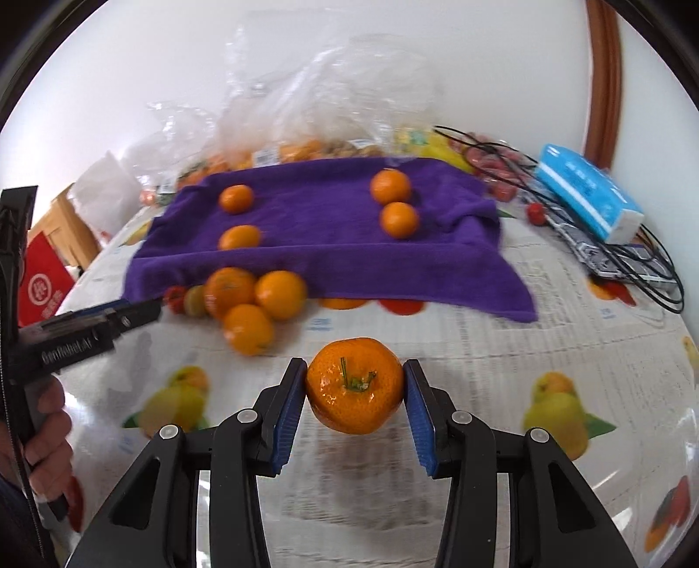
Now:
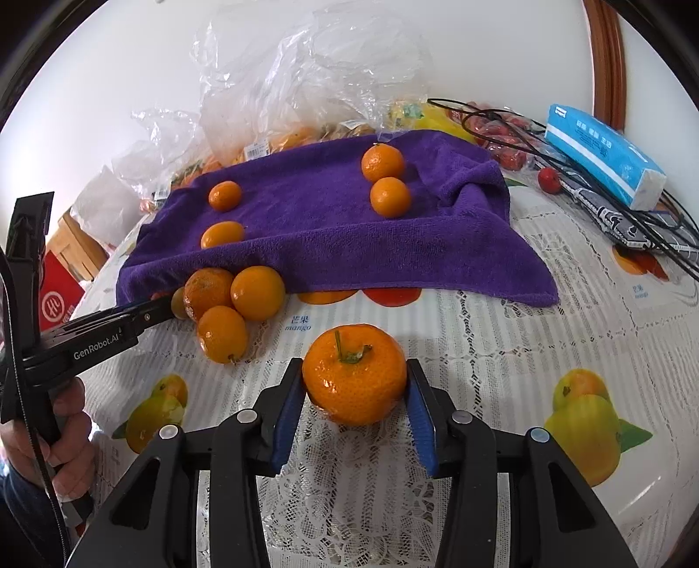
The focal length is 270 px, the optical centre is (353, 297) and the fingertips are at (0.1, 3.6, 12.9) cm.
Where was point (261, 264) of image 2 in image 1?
[285, 270]
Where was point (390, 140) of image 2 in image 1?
[397, 164]
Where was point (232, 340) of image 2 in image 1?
[259, 335]
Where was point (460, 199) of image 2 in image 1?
[461, 229]
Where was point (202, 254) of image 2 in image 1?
[224, 254]
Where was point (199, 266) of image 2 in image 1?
[222, 265]
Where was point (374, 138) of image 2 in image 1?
[383, 161]
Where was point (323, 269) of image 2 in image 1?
[340, 279]
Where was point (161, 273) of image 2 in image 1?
[178, 268]
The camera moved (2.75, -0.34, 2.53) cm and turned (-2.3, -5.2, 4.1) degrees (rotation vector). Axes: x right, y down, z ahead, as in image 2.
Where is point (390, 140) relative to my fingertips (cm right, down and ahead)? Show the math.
In image 1: (397, 164)
Lens distortion: significant, but it mostly cancels in the depth
Corrected for the turn = (397, 164) rotated by (2.3, 5.2, -4.1) degrees = (413, 144)
Disparity in x = 413 - 390 = 23 px
Pixels from centre = 413 - 353 = 60 px
Depth = (focal length · move right - pixels from centre · move ahead) / disparity = (270 · 2.75 - 60 · 2.53) / 23 = (742.5 - 151.8) / 23 = 590.7 / 23 = 25.7 cm
Right of the camera ≈ 4.0 cm
Down from the camera ≈ -17.2 cm
Offset = (right, down, depth) - fingertips = (4.0, -17.2, 25.7) - (0.1, 3.6, 12.9) = (3.9, -20.8, 12.8) cm
Would closing now pinch that exact spot? no
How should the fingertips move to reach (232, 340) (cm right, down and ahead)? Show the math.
In image 1: (259, 335)
Lens distortion: too large to triangulate
Estimated depth ≈ 13.9 cm
Right of the camera ≈ -6.8 cm
Down from the camera ≈ 2.4 cm
Offset = (right, down, depth) - fingertips = (-6.8, 2.4, 13.9) - (0.1, 3.6, 12.9) = (-6.9, -1.2, 1.0) cm
Would closing now pinch that exact spot? no
